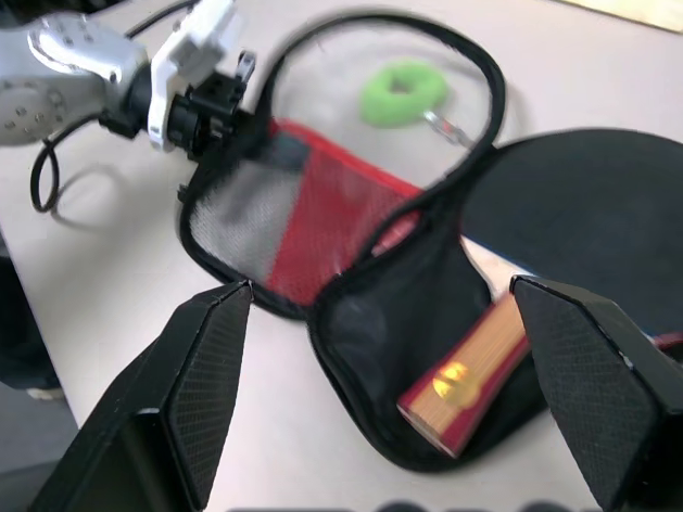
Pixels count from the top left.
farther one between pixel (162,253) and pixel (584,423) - Pixel (162,253).
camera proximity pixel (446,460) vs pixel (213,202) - Pixel (446,460).
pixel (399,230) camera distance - 0.276 metres.
